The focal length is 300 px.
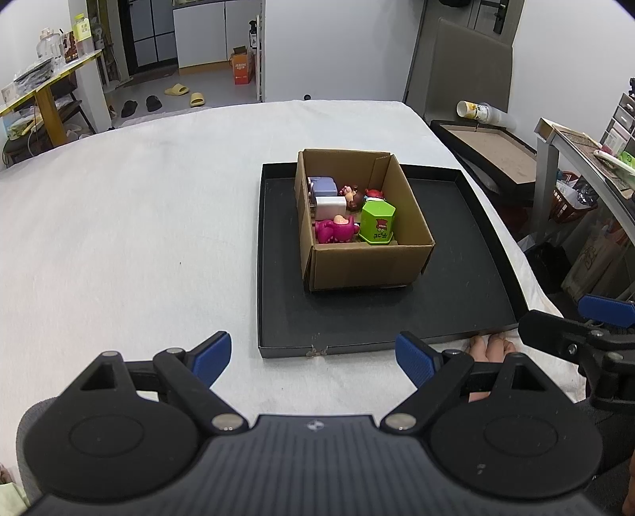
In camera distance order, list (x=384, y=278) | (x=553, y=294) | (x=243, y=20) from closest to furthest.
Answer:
(x=384, y=278)
(x=553, y=294)
(x=243, y=20)

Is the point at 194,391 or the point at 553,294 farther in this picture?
the point at 553,294

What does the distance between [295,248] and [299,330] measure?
131 millimetres

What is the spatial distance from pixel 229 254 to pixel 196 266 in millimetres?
53

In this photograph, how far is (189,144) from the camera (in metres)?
0.63

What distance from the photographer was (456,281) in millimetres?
439

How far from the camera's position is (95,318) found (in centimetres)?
34.6

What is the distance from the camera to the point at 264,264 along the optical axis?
426 millimetres

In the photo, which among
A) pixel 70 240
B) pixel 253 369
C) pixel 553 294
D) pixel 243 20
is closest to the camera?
pixel 253 369

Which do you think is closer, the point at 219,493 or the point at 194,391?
the point at 219,493

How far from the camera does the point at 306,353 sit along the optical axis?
0.34 metres

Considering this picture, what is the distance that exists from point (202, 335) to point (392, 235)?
0.32 metres

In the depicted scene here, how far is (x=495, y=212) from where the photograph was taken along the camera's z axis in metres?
0.54

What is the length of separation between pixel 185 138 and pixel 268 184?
0.32 meters

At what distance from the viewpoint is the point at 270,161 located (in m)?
0.59

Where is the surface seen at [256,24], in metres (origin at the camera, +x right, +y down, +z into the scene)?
(-0.355, -1.506, 1.370)

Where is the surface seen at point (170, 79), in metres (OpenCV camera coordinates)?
(-1.336, -1.725, 2.119)

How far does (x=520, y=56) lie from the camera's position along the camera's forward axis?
0.71m

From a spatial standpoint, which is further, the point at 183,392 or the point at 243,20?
the point at 243,20

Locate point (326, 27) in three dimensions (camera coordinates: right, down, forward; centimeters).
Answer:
(6.8, -133.6, 126.7)

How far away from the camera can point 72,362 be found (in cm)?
29.8

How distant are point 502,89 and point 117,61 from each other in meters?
3.48

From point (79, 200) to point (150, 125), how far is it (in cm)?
34.2
